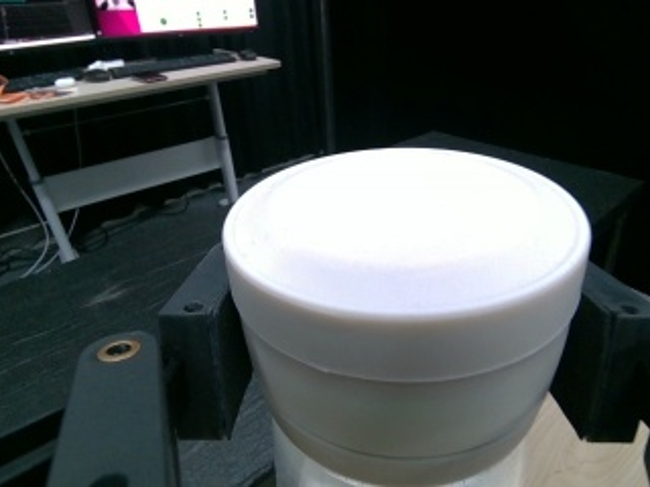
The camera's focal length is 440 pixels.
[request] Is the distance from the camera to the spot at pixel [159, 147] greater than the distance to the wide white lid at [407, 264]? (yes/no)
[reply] yes
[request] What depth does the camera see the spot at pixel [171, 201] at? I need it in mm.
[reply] 2082 mm or so.
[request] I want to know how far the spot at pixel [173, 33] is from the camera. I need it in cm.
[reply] Roughly 150.0 cm from the viewpoint.
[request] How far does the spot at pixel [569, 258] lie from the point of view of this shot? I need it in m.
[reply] It's roughly 0.062 m from the lens.
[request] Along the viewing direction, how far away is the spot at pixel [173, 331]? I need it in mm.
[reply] 74 mm, roughly.
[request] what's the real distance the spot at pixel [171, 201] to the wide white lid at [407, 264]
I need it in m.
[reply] That's roughly 2.151 m.
